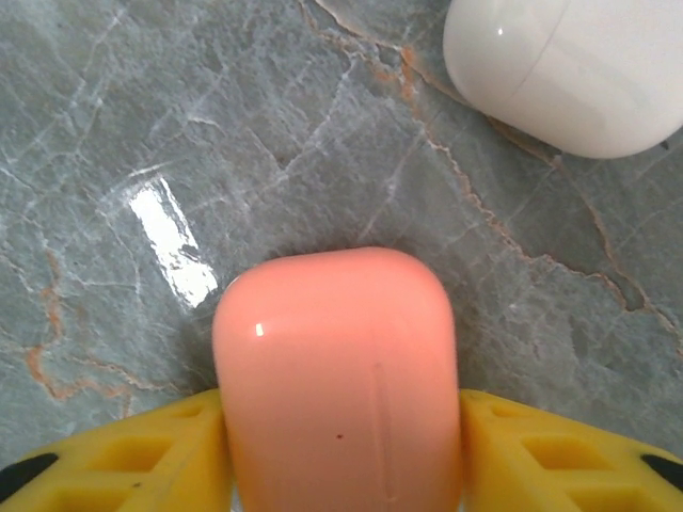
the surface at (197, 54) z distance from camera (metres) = 0.08
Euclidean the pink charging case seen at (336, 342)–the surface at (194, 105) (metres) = 0.05
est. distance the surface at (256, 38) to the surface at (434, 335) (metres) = 0.06
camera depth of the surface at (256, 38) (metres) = 0.08
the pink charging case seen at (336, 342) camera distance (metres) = 0.07
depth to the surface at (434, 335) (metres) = 0.07
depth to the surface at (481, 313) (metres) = 0.09
